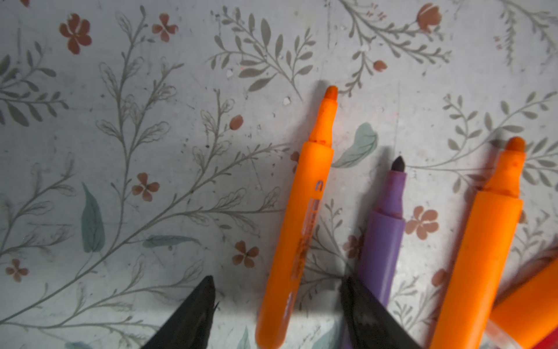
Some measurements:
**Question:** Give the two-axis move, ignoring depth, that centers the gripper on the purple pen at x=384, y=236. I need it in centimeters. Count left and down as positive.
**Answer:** -4.8, -2.4

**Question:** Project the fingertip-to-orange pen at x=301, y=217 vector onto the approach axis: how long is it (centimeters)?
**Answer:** 1.1

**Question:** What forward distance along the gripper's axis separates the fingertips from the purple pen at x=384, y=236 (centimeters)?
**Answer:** 0.6

